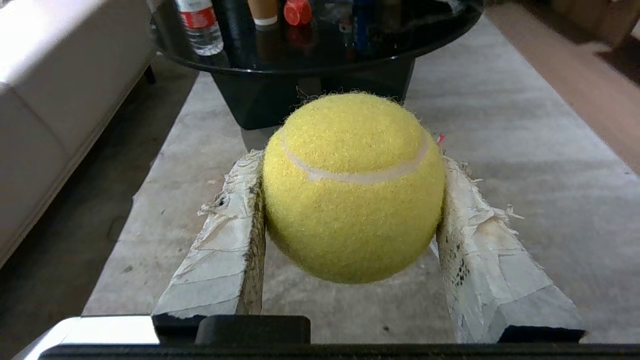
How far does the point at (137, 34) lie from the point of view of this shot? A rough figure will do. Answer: The camera is 127 cm from the point at (137, 34).
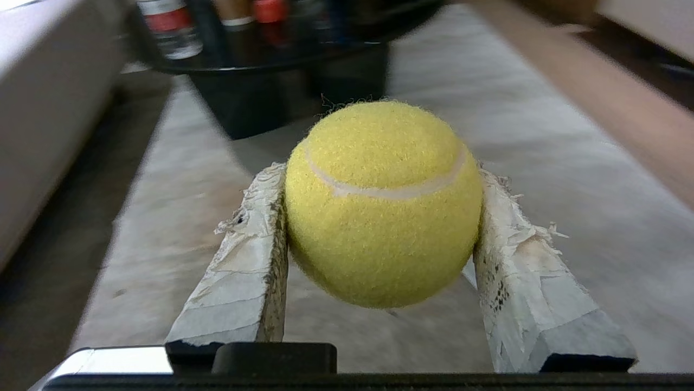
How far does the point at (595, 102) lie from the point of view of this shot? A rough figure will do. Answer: The camera is 123 cm from the point at (595, 102).
